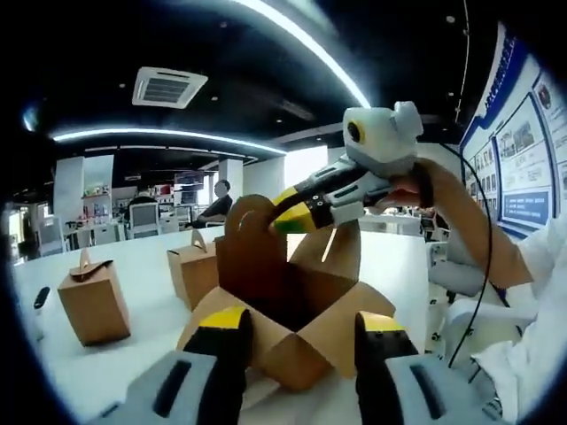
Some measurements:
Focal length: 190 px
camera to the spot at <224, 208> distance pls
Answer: I'd say 96.9 in.
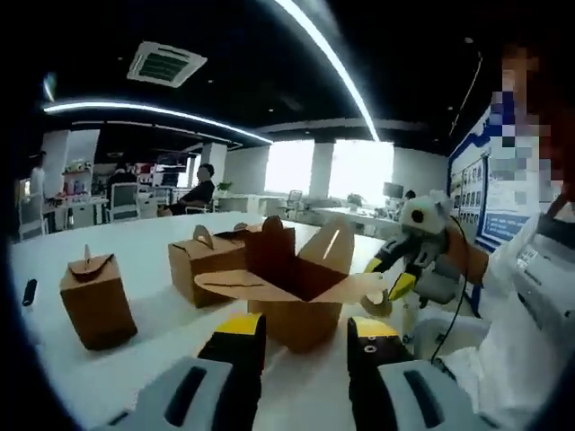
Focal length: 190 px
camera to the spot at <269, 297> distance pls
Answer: I'd say 6.0 in.
